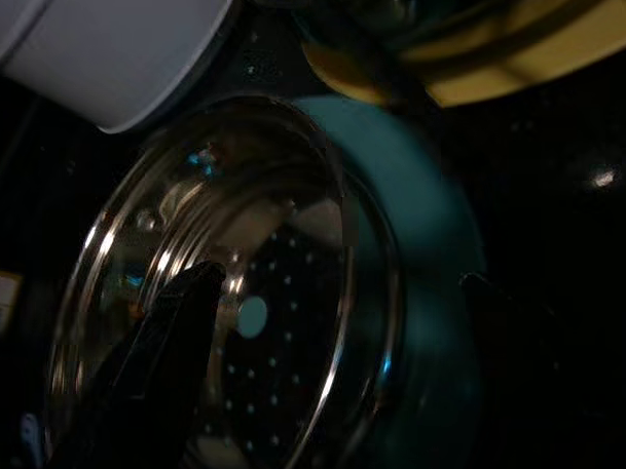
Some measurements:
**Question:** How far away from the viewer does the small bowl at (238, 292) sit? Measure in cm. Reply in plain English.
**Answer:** I'd say 20.8 cm.

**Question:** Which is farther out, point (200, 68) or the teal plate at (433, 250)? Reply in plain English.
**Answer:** That's point (200, 68).

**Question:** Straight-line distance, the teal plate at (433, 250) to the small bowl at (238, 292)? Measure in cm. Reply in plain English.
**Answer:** Looks like 10.2 cm.

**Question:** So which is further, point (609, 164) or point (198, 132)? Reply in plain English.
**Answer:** That's point (198, 132).

